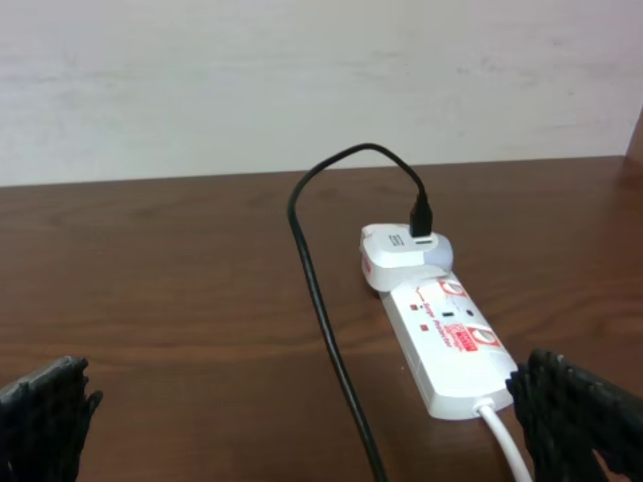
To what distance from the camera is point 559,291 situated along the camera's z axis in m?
0.395

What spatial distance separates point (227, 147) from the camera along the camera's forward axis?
0.574 m

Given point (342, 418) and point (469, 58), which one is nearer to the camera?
point (342, 418)

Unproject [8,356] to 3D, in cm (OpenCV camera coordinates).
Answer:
(-23.9, 8.9, 31.5)

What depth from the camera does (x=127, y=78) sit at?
509mm

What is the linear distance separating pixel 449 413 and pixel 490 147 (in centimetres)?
46.2

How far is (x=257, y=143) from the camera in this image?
0.578 meters

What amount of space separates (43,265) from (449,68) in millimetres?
528

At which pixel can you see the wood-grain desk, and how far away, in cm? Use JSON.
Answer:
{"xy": [68, 295], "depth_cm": 37.7}

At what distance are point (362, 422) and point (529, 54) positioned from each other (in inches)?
20.60

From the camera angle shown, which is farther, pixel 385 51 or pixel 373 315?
pixel 385 51

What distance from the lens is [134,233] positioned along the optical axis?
47.0cm

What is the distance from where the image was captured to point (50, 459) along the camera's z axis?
0.264ft

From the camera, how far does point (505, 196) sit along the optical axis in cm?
55.4

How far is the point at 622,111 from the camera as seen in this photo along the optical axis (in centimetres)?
63.7

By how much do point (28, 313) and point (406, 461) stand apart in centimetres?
32.4

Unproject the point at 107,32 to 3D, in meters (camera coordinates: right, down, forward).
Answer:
(-0.247, -0.241, 0.481)

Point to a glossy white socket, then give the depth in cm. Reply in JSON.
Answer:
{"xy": [444, 334], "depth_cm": 30.9}
